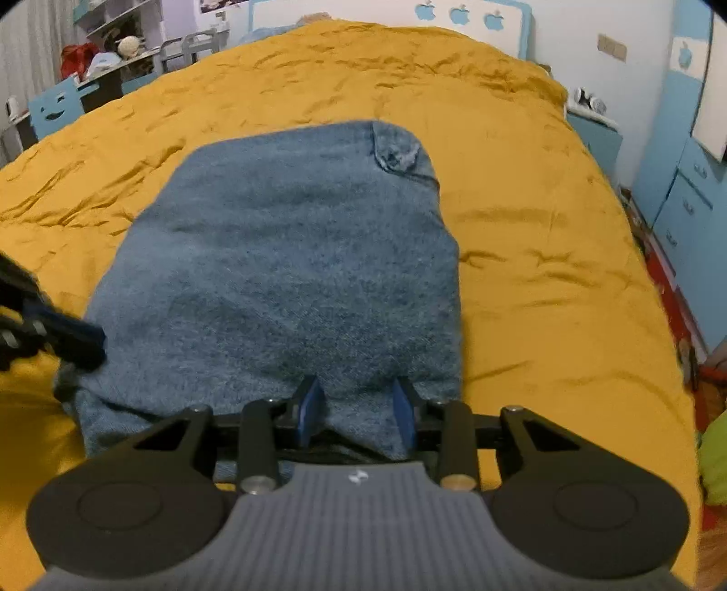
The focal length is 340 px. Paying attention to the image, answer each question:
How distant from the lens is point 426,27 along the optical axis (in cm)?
112.9

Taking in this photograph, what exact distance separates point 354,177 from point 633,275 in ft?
0.89

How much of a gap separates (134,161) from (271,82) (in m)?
0.58

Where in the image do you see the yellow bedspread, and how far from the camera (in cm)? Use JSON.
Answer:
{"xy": [522, 250], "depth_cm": 26.9}

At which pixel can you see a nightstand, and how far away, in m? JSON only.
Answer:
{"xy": [590, 122], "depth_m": 1.087}

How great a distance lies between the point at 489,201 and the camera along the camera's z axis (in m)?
0.32

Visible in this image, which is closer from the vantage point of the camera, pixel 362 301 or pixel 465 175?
pixel 362 301

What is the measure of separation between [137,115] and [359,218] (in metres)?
1.05

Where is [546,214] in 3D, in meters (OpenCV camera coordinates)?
(0.188, -0.098, 0.308)

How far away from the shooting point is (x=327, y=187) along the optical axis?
0.649 feet

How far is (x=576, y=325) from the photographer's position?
0.666 ft

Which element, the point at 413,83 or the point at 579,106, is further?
the point at 579,106

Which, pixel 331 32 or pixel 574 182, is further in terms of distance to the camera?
pixel 331 32

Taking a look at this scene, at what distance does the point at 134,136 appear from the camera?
585 mm

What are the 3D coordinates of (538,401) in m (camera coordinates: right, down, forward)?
(0.094, 0.051, 0.163)

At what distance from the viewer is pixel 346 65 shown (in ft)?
3.29

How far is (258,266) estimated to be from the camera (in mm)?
171

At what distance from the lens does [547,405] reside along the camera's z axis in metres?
0.16

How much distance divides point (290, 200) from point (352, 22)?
5.401 ft
